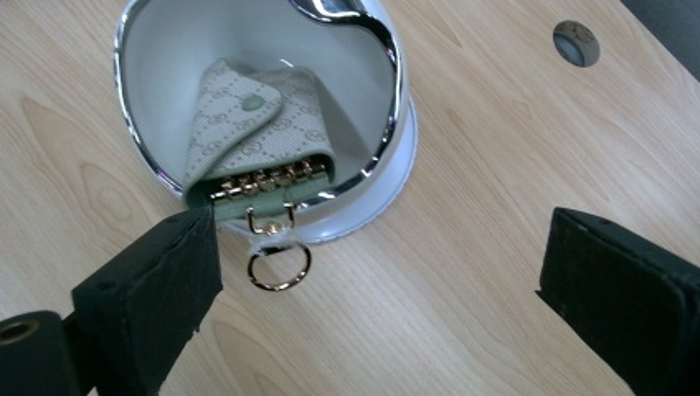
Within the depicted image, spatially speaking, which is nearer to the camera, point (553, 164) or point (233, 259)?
point (233, 259)

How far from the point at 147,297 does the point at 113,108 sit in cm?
21.7

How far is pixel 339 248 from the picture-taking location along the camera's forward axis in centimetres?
23.7

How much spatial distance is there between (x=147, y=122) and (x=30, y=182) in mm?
104

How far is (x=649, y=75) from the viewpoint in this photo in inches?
13.33

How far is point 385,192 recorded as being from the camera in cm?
23.9

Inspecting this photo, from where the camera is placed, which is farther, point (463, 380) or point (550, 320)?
point (550, 320)

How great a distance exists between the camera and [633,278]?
0.067 m

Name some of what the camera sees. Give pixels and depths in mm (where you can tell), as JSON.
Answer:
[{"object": "white chrome-rimmed bowl", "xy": [397, 157]}, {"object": "patterned fabric key pouch", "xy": [256, 134], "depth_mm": 155}]

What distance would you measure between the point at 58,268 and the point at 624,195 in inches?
16.08

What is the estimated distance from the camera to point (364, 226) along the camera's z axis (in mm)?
244

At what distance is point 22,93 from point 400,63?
23.4 centimetres

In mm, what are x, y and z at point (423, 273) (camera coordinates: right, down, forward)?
(51, 52, 245)

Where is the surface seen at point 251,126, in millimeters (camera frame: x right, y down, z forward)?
(-41, -30, 153)

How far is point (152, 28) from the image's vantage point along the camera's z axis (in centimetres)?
17.0

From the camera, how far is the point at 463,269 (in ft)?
0.826

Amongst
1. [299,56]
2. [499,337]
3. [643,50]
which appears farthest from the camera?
[643,50]

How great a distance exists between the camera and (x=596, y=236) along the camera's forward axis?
7.5 centimetres
